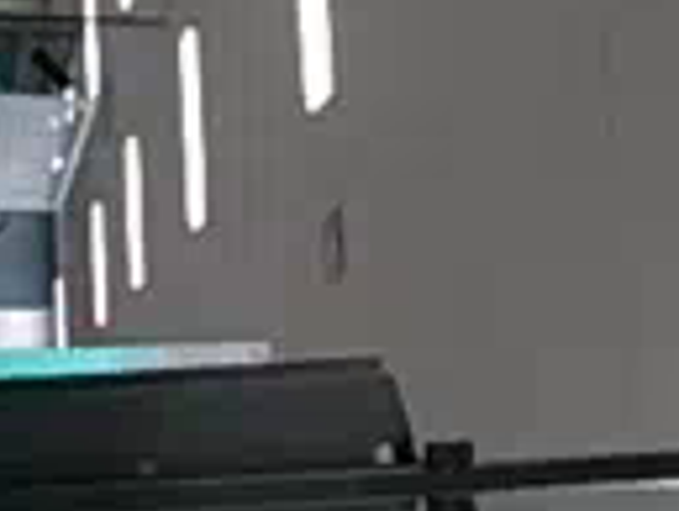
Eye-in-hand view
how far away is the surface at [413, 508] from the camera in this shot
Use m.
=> Approximately 1.71 metres
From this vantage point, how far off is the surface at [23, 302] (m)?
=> Approximately 6.47 metres
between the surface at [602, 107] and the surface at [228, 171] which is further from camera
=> The surface at [228, 171]
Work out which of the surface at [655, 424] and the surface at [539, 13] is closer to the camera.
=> The surface at [655, 424]
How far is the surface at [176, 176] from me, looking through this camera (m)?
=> Approximately 6.68 metres
